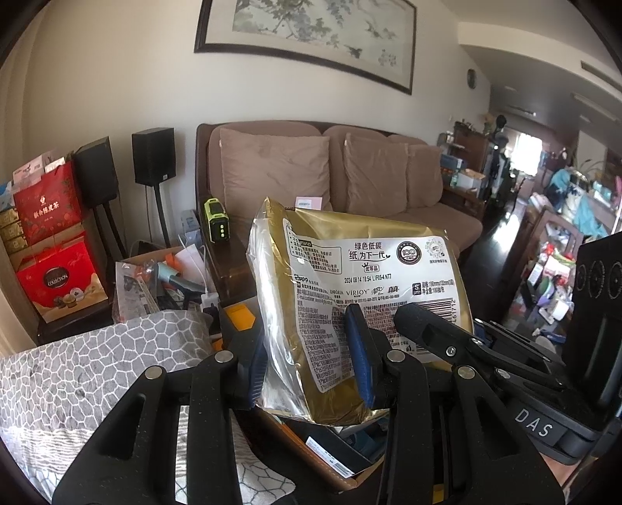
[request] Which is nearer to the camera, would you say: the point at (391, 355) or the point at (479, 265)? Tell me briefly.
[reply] the point at (391, 355)
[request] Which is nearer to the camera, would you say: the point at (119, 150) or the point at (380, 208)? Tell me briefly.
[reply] the point at (119, 150)
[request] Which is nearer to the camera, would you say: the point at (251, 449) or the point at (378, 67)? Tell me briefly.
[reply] the point at (251, 449)
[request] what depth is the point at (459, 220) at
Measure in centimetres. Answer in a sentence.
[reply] That's 154 cm.
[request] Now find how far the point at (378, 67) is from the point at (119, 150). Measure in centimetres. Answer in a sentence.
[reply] I get 171 cm.
